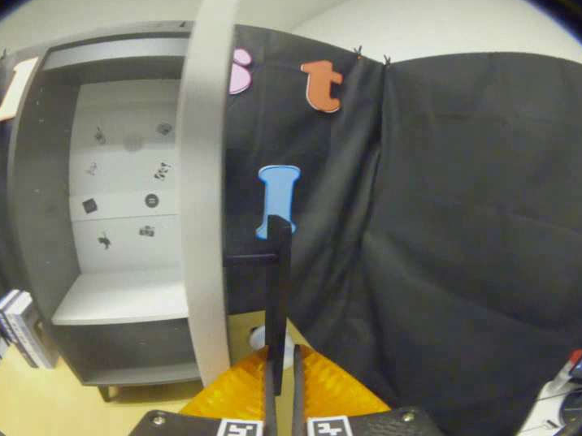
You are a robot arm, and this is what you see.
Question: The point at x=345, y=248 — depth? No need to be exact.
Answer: 113 cm

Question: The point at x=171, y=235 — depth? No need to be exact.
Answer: 67 cm

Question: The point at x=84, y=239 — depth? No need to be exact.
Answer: 56 cm

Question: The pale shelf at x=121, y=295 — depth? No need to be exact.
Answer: 48 cm

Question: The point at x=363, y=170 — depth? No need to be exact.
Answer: 106 cm

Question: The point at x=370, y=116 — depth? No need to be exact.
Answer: 99 cm

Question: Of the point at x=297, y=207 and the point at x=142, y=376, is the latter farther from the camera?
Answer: no

